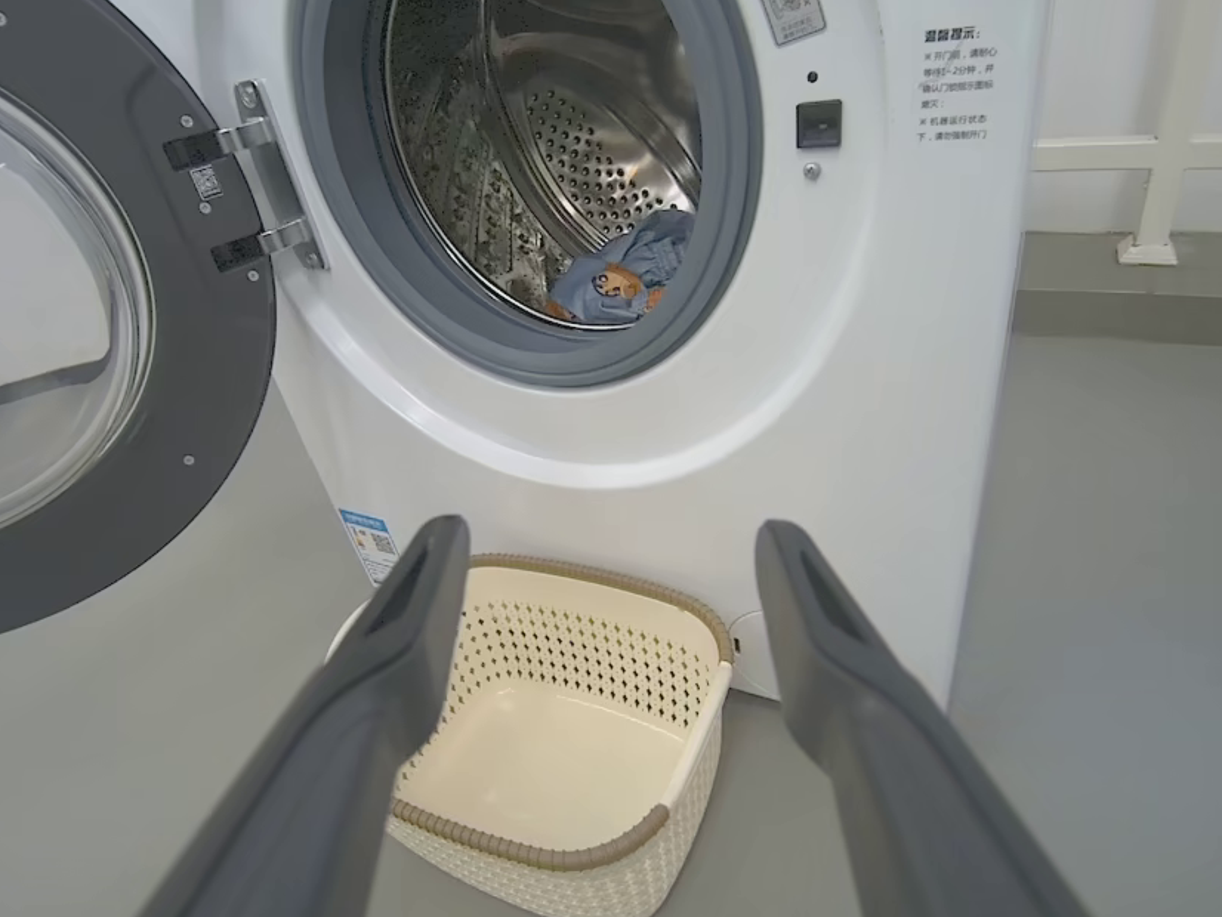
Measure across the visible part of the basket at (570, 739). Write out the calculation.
True span ≈ 22.1 cm
Opposite edges: (513, 903), (626, 579)
Span in pixels = √((626 - 513)² + (903 - 579)²) = 343 px
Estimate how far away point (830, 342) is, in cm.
38.4
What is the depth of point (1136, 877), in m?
0.425
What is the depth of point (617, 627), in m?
0.570
